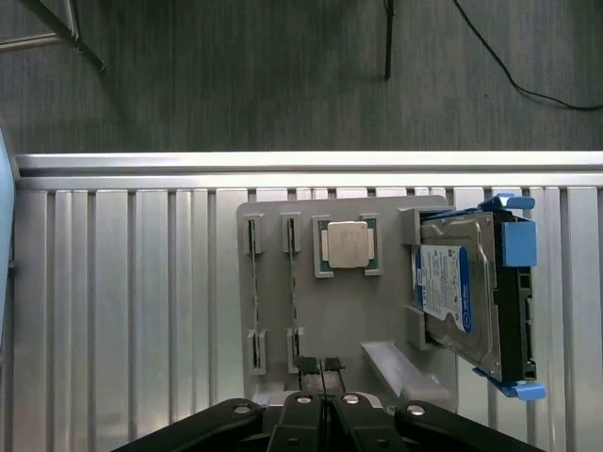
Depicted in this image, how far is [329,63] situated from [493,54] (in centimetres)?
56.9

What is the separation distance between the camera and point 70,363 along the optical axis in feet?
1.182

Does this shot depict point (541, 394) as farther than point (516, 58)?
No

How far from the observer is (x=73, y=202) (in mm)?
365

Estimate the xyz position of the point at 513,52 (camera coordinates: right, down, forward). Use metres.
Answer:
(0.731, -0.614, 1.263)

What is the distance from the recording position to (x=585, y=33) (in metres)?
1.279

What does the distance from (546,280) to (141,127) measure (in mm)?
1179

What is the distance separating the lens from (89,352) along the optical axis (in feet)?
1.185

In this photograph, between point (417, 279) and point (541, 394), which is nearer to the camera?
point (541, 394)

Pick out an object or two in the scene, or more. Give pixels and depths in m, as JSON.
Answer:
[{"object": "slatted worktop", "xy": [112, 302], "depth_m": 0.363}, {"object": "CPU", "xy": [345, 245], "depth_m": 0.349}, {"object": "ram", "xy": [294, 302], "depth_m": 0.355}, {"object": "gray holder", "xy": [272, 212], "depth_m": 0.363}, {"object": "hard drive", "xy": [463, 292], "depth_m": 0.255}]

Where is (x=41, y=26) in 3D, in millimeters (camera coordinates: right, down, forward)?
(-853, -671, 1209)

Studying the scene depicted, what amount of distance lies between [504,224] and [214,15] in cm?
129.6

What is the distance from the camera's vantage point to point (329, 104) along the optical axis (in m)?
1.222

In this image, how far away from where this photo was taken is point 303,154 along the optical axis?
0.374 metres

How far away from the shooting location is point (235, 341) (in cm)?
36.3

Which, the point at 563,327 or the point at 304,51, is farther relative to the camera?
the point at 304,51

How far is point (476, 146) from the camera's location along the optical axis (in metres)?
1.242

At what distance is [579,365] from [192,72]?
1.237 m
